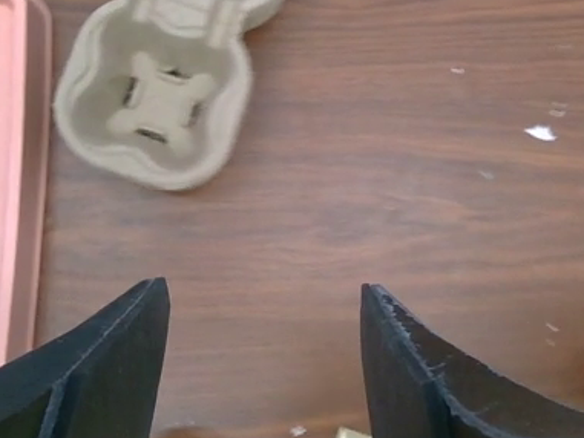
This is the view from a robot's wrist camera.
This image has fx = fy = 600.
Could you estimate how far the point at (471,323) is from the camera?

approximately 0.432 m

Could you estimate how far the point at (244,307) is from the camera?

approximately 0.418 m

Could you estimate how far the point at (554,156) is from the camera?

approximately 0.441 m

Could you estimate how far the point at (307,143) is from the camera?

approximately 0.425 m

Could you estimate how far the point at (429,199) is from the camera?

approximately 0.432 m

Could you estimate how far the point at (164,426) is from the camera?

approximately 0.411 m

